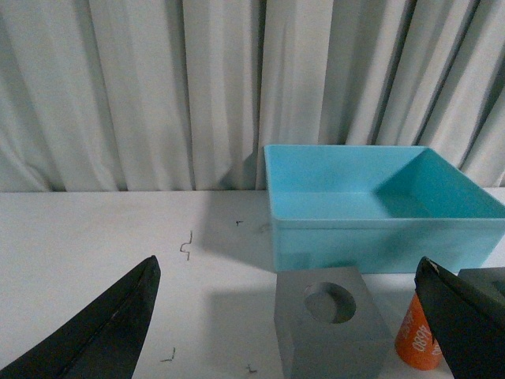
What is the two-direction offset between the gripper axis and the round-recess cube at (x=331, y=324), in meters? 0.063m right / 0.175m down
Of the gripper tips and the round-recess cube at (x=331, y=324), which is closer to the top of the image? the gripper tips
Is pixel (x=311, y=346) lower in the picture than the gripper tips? yes
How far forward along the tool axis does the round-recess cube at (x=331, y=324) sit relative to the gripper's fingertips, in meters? 0.110m
